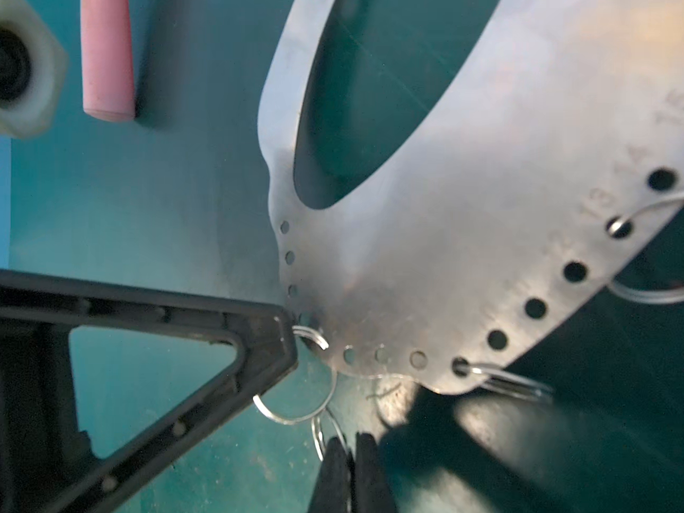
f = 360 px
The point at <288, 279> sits 5 inches from the camera.
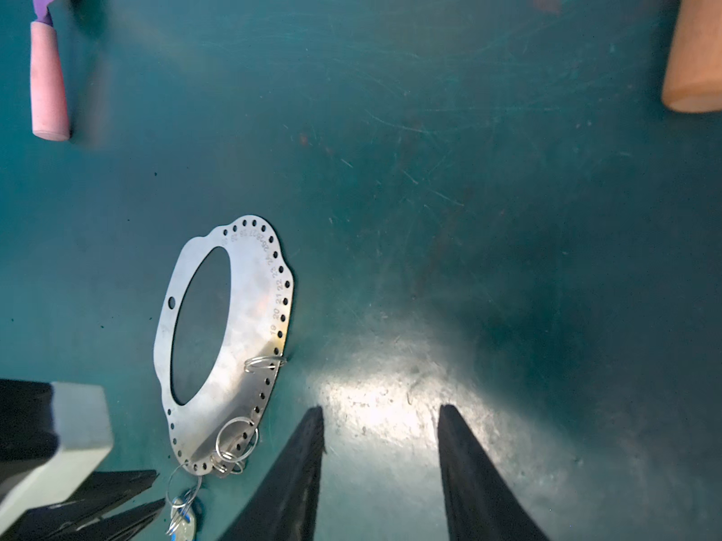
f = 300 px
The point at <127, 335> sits 11 inches from the camera.
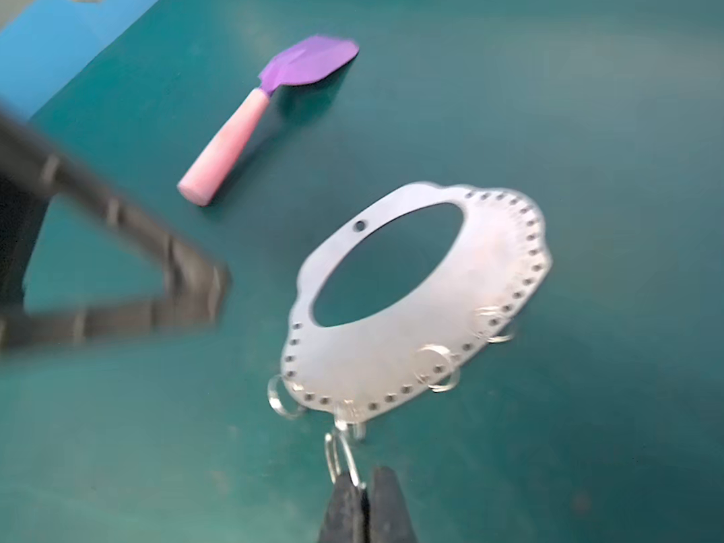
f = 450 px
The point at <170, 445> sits 11 inches from the camera.
